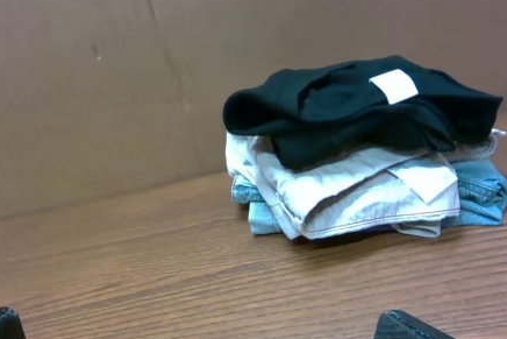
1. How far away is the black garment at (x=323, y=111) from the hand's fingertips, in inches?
approx 11.6 in
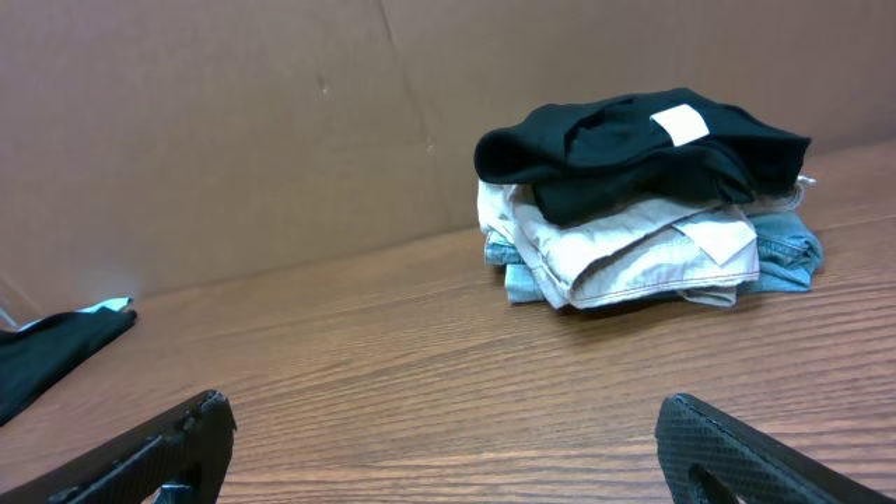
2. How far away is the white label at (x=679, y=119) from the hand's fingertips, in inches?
approx 12.7 in
